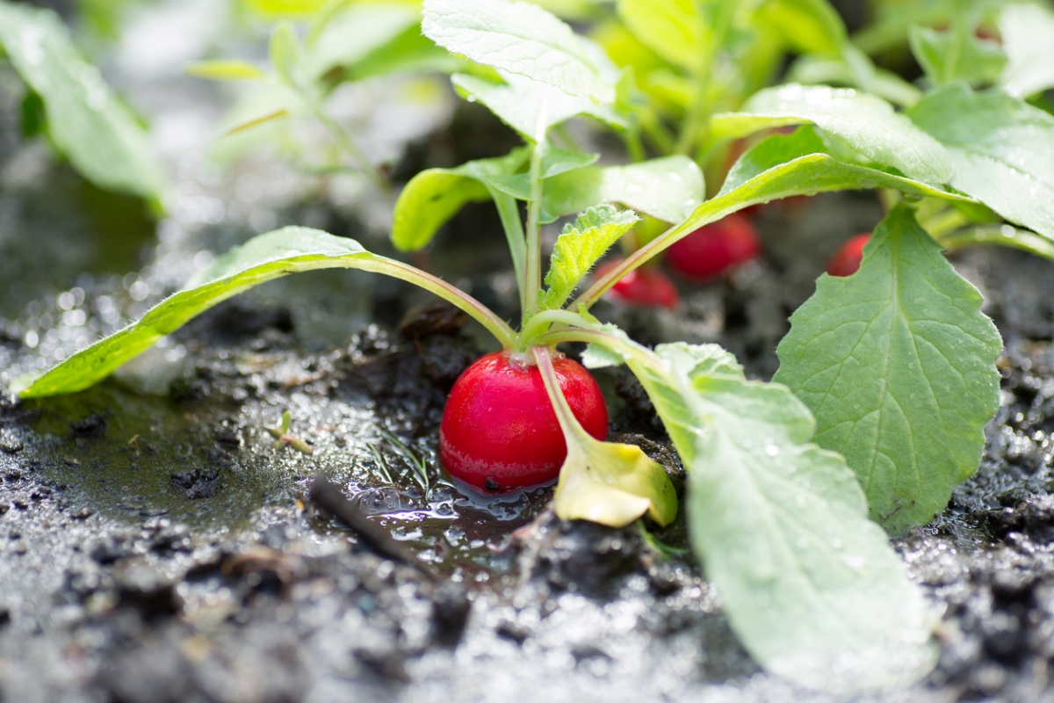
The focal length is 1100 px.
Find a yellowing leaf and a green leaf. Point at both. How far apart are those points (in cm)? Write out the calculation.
Yellowing leaf: pixel (612, 485), depth ≈ 16.6 cm
Green leaf: pixel (227, 286), depth ≈ 18.2 cm
Gap across the image ≈ 7.0 cm
Depth gap = 18.2 - 16.6 = 1.6 cm
Straight-line distance = √(gap across the image² + depth gap²) = √(7.0² + 1.6²) = 7.2 cm
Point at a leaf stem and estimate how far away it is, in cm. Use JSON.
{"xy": [533, 231], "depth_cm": 19.1}
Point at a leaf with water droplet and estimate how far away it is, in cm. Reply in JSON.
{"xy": [786, 528], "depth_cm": 15.0}
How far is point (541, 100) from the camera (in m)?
0.205
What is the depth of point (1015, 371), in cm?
21.5
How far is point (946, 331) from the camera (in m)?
0.180
